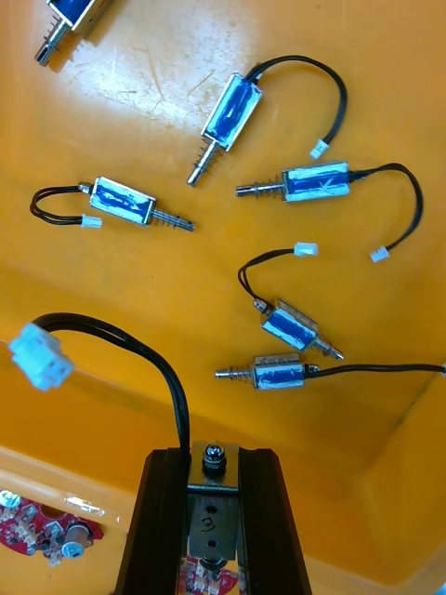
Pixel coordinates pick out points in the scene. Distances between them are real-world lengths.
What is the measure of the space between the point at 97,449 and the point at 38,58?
7.71 inches

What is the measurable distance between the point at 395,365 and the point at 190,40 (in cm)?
20.4

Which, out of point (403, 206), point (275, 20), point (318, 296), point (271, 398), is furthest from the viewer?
point (271, 398)

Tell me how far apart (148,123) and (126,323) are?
0.113m

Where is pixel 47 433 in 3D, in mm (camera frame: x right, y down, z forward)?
(-88, 77, 193)

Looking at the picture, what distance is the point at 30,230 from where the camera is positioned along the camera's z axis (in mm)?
205

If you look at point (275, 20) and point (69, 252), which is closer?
point (275, 20)

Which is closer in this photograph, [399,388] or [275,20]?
[275,20]

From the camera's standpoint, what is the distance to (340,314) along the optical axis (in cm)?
20.6

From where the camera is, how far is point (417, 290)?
0.197 meters

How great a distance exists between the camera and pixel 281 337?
0.656ft

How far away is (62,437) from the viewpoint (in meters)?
0.194

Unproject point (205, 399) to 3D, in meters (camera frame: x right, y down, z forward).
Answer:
(-0.005, 0.071, 0.235)

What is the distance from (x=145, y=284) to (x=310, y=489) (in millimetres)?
162

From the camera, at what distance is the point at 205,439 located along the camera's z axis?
0.231m

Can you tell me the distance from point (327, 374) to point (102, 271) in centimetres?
14.5

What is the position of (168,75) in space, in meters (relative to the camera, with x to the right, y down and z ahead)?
(-0.022, -0.101, 0.172)

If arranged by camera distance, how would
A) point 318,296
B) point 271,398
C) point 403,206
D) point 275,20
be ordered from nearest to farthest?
point 275,20 → point 403,206 → point 318,296 → point 271,398

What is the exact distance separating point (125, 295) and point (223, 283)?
58mm

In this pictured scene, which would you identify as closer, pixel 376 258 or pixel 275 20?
pixel 275 20

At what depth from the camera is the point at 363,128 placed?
17.3 cm

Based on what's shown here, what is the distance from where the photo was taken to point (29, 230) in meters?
0.205

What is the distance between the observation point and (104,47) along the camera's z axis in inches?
6.71
